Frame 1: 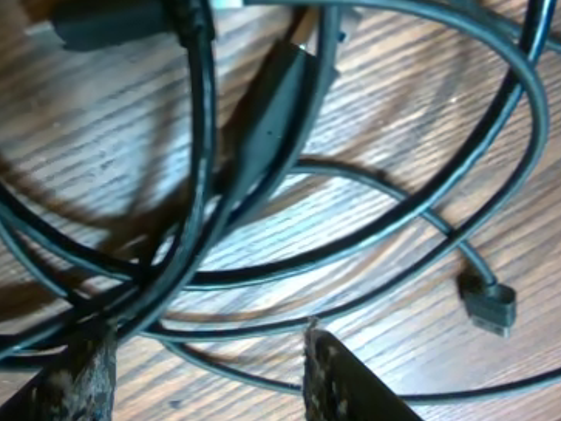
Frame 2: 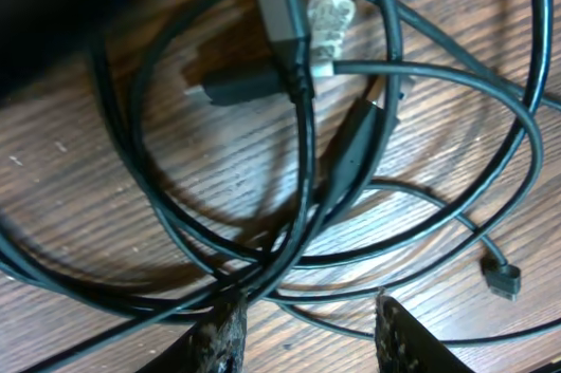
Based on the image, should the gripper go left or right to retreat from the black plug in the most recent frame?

Left.

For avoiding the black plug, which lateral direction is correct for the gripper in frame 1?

Left.

